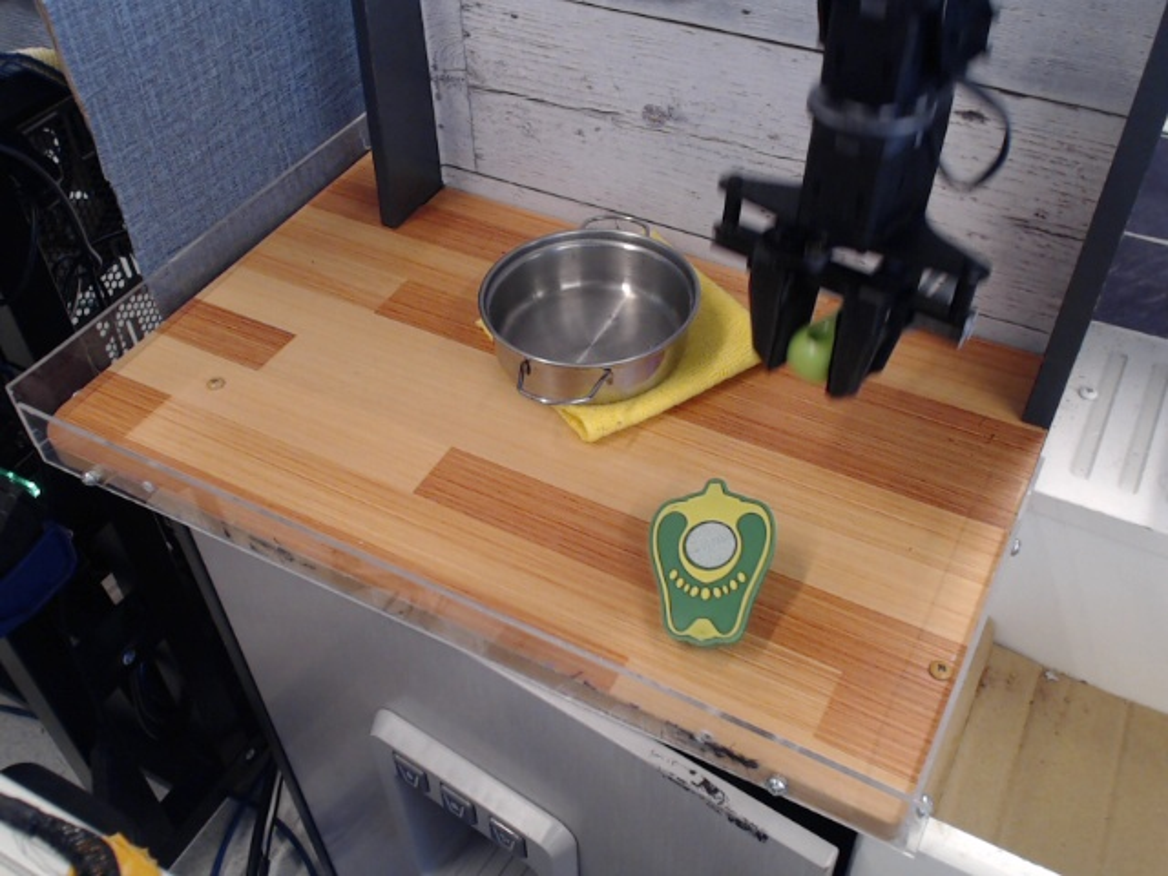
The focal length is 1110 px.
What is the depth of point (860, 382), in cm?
40.6
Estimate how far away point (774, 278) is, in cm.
40.4
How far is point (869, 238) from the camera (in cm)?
37.5
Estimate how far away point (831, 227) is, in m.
0.381
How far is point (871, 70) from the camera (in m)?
0.342
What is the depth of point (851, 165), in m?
0.363
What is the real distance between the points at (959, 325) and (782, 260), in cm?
6.7
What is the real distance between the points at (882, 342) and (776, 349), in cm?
4.8
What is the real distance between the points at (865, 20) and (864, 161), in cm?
4.4
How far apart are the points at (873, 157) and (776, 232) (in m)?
0.055
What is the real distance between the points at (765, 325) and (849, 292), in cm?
3.6
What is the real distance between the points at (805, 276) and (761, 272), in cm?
1.6
